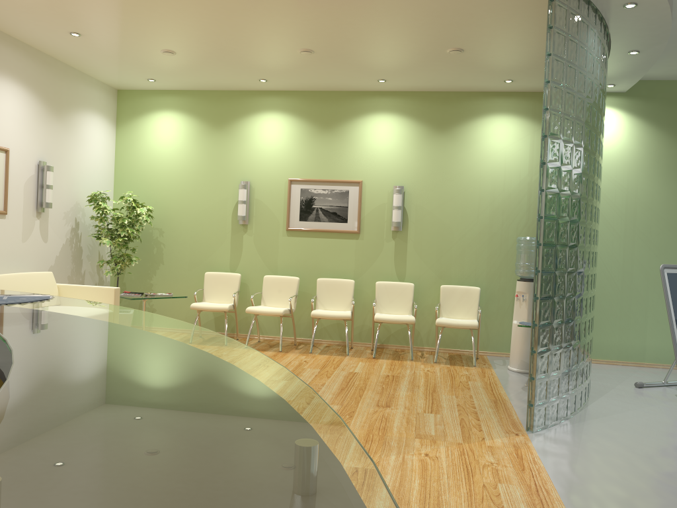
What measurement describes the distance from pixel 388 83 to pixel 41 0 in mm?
3873

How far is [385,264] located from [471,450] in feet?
12.9

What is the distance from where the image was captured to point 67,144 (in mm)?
7154

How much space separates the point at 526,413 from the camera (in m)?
4.87

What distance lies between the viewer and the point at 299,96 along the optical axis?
7.82 metres

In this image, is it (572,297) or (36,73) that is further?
(36,73)

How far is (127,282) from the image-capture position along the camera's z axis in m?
8.23

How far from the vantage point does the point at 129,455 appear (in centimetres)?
54

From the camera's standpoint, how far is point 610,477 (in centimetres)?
354

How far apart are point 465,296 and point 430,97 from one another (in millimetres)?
2588

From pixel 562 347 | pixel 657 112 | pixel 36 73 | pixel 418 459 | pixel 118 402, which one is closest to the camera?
pixel 118 402

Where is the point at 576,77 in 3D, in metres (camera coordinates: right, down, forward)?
(1.84, -1.37, 4.55)

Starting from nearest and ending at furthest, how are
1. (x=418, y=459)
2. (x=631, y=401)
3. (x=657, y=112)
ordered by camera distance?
(x=418, y=459) < (x=631, y=401) < (x=657, y=112)

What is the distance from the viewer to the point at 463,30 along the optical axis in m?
5.39

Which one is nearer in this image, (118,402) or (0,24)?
(118,402)

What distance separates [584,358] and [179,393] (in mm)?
4936

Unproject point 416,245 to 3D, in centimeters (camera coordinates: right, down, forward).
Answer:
(101, -12, 760)

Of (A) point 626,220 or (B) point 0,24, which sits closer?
(B) point 0,24

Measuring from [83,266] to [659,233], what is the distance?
285 inches

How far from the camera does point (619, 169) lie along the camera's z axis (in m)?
7.21

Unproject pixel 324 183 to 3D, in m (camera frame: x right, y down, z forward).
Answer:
(-0.18, -0.93, 7.77)

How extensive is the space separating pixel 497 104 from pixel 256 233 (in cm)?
356

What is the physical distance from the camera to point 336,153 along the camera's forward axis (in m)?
7.75
